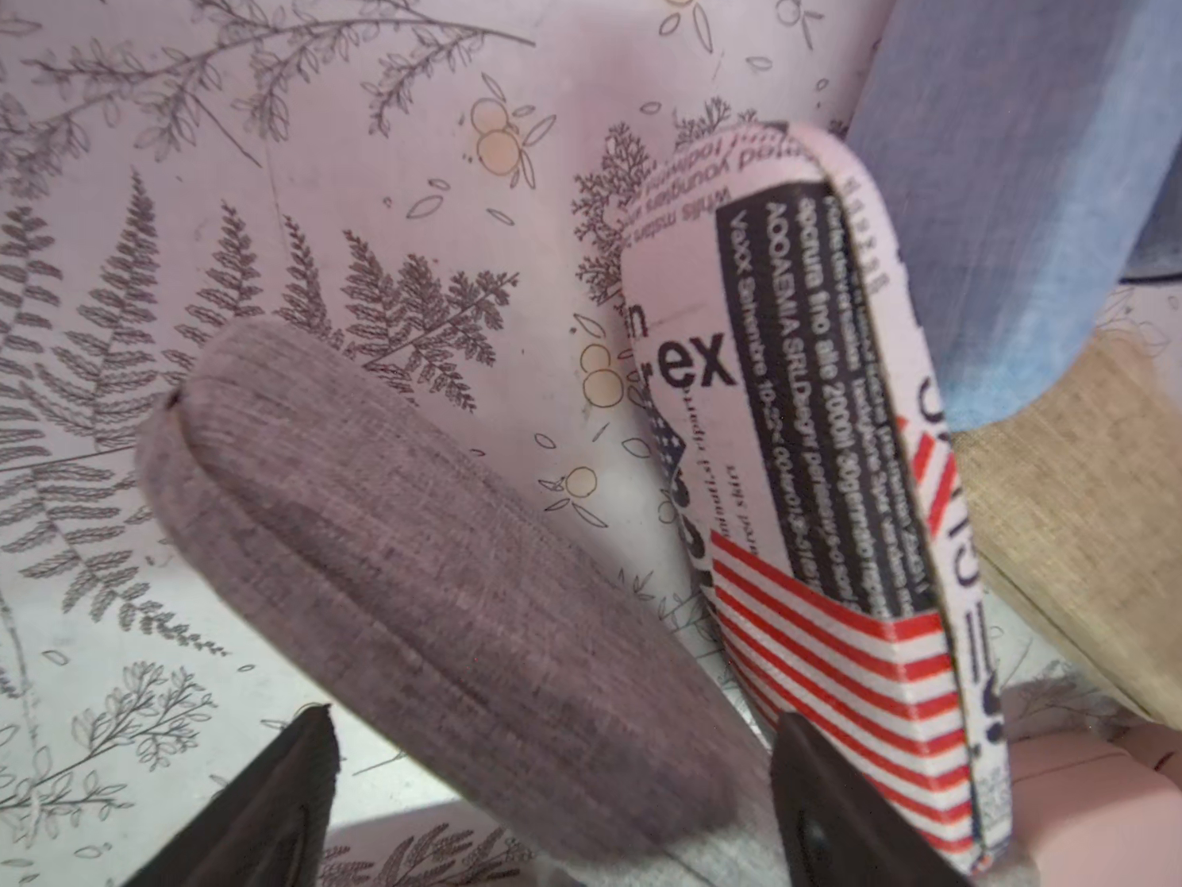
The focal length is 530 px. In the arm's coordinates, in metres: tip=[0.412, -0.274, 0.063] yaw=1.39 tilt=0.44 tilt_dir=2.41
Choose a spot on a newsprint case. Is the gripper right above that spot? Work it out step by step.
Newsprint case: pixel (814, 445)
Where the gripper would land: (523, 610)
Gap right in the image ≈ 0.043 m
Gap up in the image ≈ 0.048 m
Image right, in the arm's axes = (cos(yaw), sin(yaw)) = (cos(1.39), sin(1.39)) = (0.180, 0.984)
Image up, in the arm's axes = (-sin(yaw), cos(yaw)) = (-0.984, 0.180)
Move = gap right · image right + gap up · image up = 0.043 · (0.180, 0.984) + 0.048 · (-0.984, 0.180) = (-0.039, 0.051) m
New position = tip + move = (0.412, -0.274) + (-0.039, 0.051) = (0.373, -0.223) m
Distance to move = √((-0.039)² + 0.051²) = 0.064 m
Lined up (within 0.02 m)? 0.064 ≥ 0.02, so no
